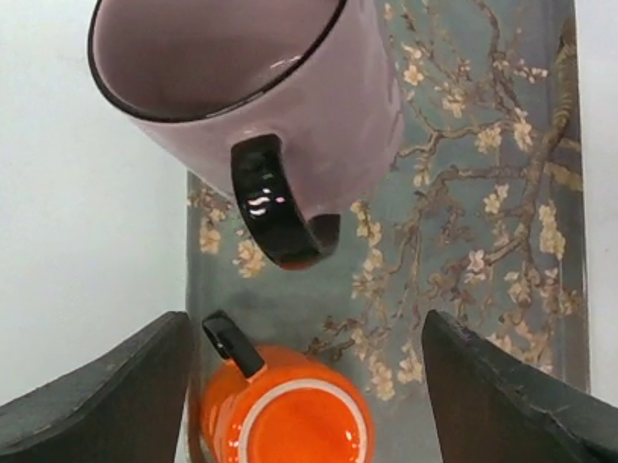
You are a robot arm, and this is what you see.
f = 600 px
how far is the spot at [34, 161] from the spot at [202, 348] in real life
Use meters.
roughly 0.155 meters
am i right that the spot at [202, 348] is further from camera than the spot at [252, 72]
yep
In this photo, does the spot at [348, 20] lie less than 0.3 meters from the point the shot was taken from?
yep
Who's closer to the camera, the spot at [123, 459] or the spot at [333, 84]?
the spot at [123, 459]
